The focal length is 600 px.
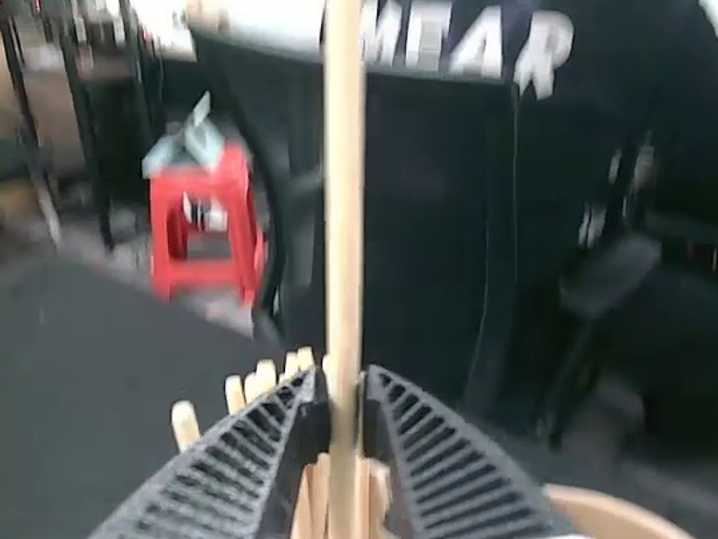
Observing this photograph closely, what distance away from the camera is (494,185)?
1.976 feet

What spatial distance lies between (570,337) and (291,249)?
389mm

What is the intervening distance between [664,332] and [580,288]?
0.391 meters

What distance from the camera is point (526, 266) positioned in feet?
2.204

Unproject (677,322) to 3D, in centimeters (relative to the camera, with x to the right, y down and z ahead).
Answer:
(53.3, 8.9, 100.5)

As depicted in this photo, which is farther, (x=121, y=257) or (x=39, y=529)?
(x=121, y=257)

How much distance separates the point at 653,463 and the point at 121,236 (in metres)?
1.271

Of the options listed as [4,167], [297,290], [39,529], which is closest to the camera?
[39,529]

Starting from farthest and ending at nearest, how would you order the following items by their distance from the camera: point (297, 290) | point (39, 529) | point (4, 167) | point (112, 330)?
point (4, 167) → point (297, 290) → point (112, 330) → point (39, 529)

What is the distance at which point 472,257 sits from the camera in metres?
0.659

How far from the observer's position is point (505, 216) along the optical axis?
0.617 m

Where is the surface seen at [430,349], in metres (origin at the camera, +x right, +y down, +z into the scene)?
(0.090, 0.100, 0.750)

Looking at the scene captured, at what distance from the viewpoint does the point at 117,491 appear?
1.188 ft

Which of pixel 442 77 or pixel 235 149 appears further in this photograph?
pixel 235 149

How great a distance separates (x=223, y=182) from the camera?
3.982 ft

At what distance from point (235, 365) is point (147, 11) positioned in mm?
1258

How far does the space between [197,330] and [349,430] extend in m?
0.379

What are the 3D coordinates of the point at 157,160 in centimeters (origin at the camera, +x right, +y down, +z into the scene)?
(-41.2, -22.4, 125.4)

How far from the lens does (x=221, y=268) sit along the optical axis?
1.314 metres

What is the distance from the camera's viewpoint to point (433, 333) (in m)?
0.737

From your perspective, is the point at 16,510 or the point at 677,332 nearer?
the point at 16,510

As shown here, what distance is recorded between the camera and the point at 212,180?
1.210 meters

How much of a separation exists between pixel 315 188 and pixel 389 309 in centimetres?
17.5
